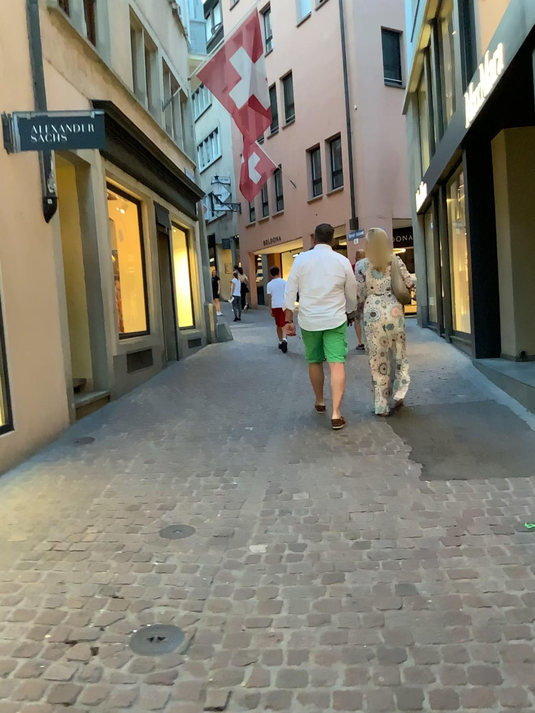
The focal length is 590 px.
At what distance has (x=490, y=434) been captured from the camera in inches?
175

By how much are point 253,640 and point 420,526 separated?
1178 mm

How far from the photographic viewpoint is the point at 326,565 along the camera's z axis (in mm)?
2713

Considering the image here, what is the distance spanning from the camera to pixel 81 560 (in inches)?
115

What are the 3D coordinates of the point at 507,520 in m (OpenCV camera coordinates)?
(1.21, 0.86, 2.97)

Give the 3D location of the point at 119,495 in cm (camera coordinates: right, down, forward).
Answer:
(-95, 95, 382)

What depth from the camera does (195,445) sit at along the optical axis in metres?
4.91

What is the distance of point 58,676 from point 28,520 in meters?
1.61

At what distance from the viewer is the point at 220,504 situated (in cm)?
358

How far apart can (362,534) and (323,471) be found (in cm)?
108

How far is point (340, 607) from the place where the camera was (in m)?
2.36

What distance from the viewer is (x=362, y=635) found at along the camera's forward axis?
2.16 metres

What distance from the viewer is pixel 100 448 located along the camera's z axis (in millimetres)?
4977

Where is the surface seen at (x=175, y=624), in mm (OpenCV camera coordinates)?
(-360, 1091, 2346)

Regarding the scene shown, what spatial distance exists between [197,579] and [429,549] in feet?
3.54

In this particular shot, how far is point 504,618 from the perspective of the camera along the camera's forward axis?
217cm
